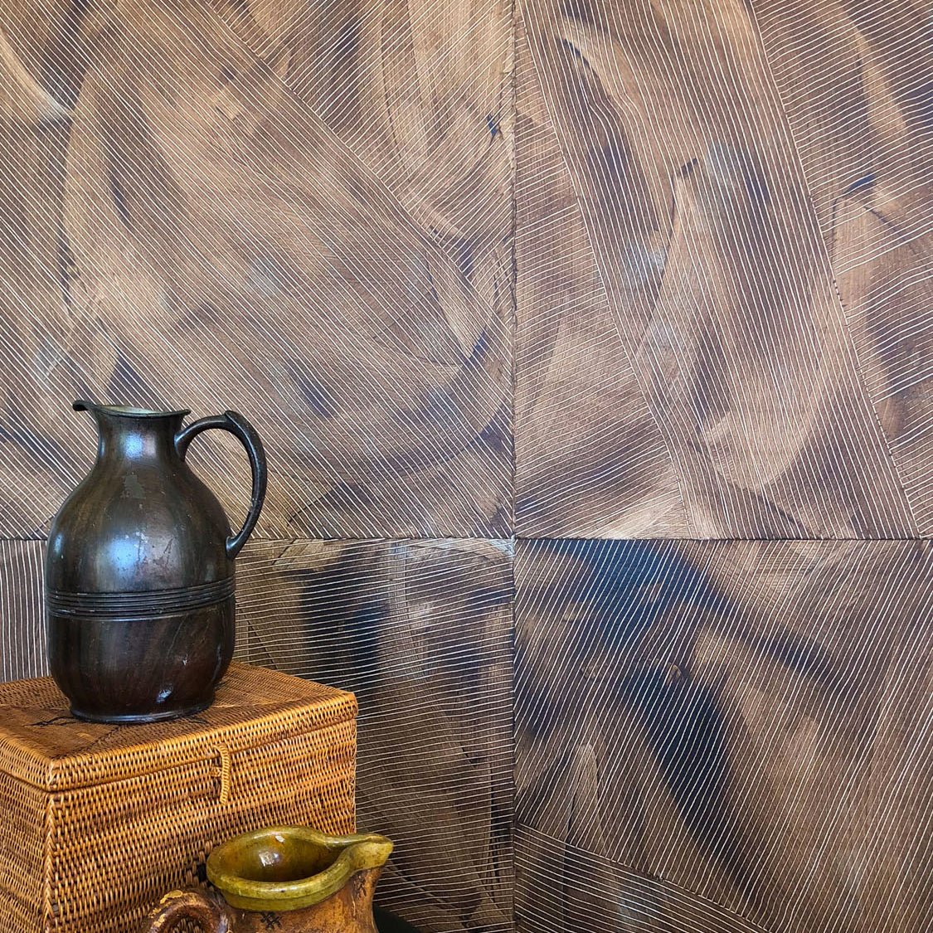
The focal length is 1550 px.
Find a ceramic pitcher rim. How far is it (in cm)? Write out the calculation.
Location: (297, 887)
Endpoints: (211, 881), (390, 852)
Size in pixels = sqrt((390 - 211)**2 + (881 - 852)**2) = 181 px
Actual size ~ 13.8 cm
Distance from the camera = focal length * actual size / size in pixels = 1550 * 13.8 / 181 = 118.2 cm
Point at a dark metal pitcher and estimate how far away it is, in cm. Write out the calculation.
Location: (143, 569)
Endpoints: (124, 721), (166, 412)
Size in pixels = sqrt((166 - 124)**2 + (721 - 412)**2) = 312 px
Actual size ~ 26.5 cm
Distance from the camera = focal length * actual size / size in pixels = 1550 * 26.5 / 312 = 131.7 cm
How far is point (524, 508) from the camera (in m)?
1.665
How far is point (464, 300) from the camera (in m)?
1.685
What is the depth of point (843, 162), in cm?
152.5
